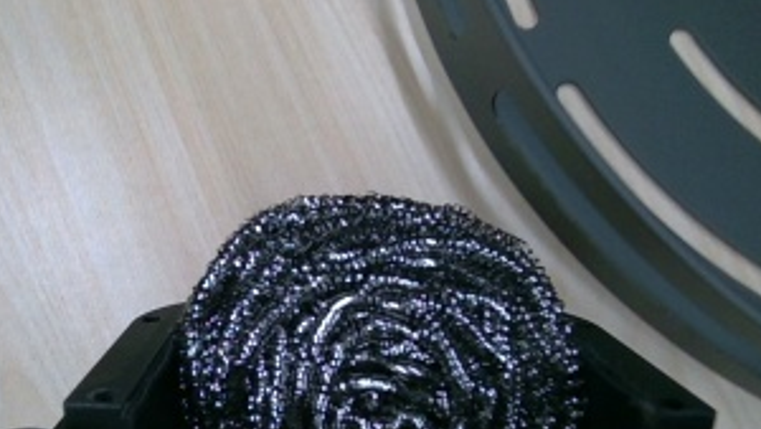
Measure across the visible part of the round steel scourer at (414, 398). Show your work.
True span ≈ 5.6 cm
Edge pixels: (186, 398), (577, 398)
Apparent span = 577 − 186 = 391 px
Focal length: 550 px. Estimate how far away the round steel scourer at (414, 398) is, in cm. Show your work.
Depth = focal length × true span ÷ apparent span = 550 × 5.6 ÷ 391 = 7.9 cm
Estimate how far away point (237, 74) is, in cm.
17.7
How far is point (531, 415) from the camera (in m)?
0.08
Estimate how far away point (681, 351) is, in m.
0.17
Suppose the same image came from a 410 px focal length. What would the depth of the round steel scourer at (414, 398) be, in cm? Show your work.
Depth = focal length × true span ÷ apparent span = 410 × 5.6 ÷ 391 = 5.9 cm
